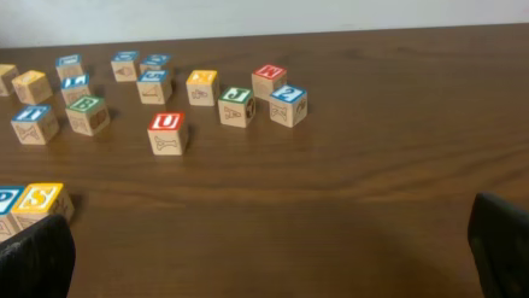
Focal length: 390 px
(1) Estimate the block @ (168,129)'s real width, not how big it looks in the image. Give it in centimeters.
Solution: around 3.6 cm
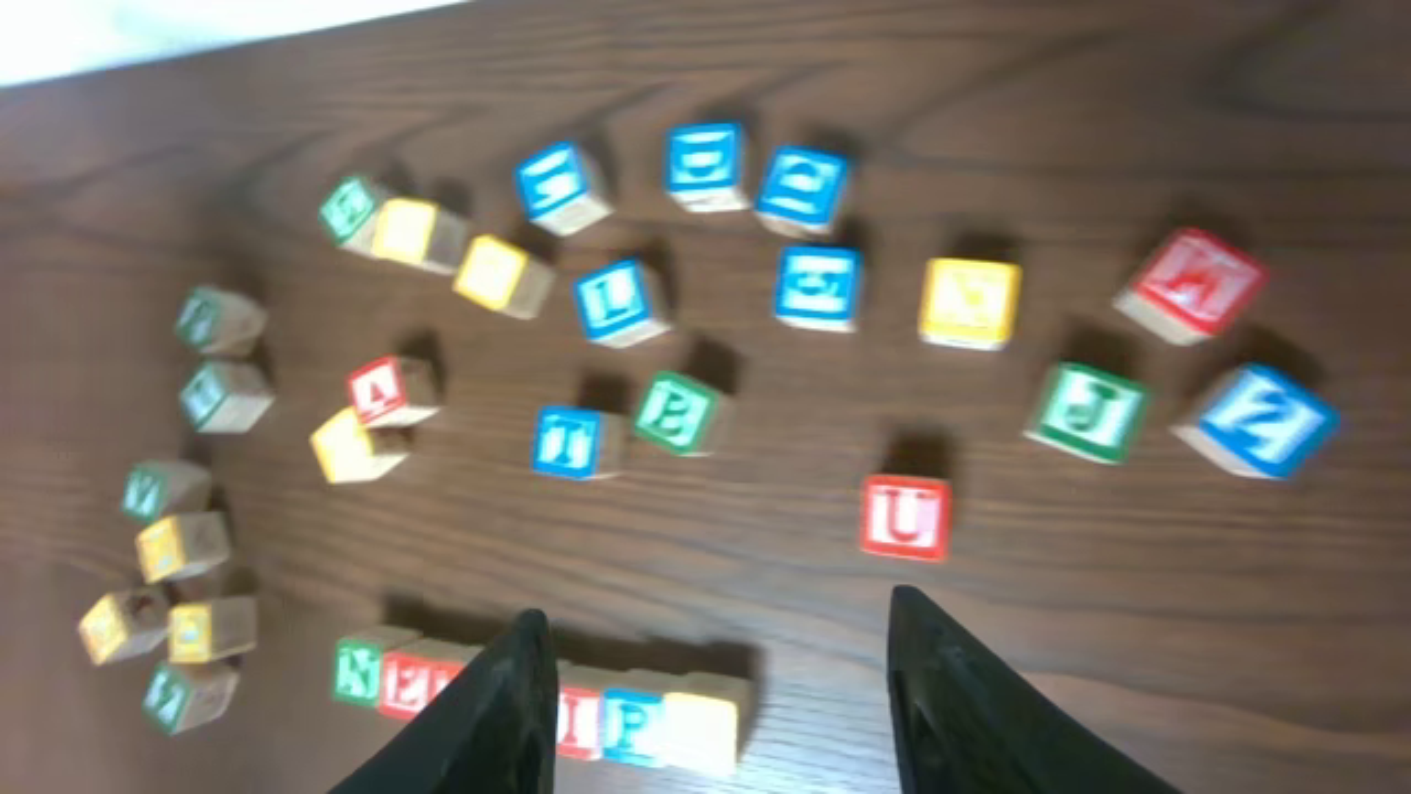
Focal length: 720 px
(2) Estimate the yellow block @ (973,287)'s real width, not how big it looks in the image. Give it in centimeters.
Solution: around 3.3 cm
